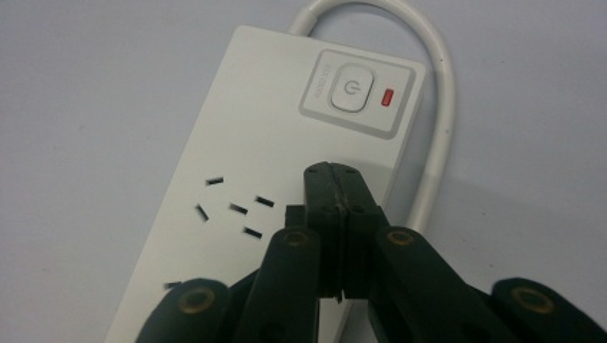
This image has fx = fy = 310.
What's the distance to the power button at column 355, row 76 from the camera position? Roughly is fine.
12 cm
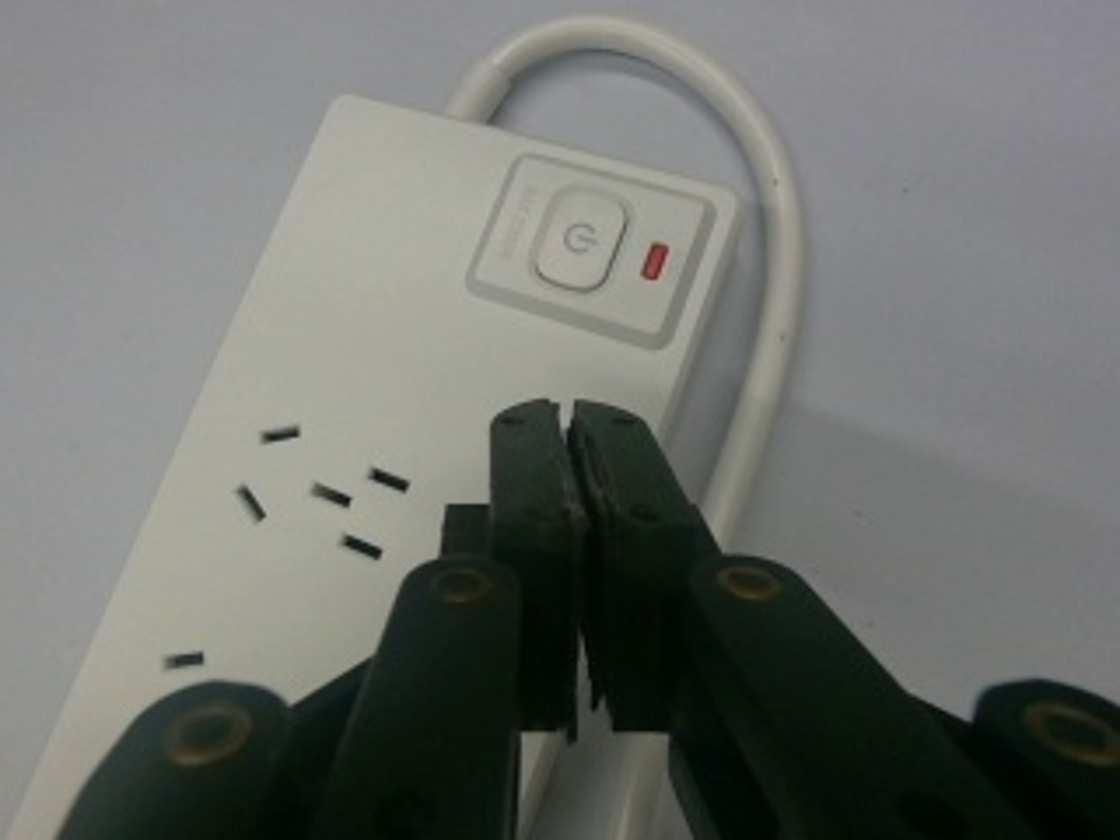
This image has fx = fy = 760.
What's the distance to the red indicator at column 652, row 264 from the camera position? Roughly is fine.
13 cm
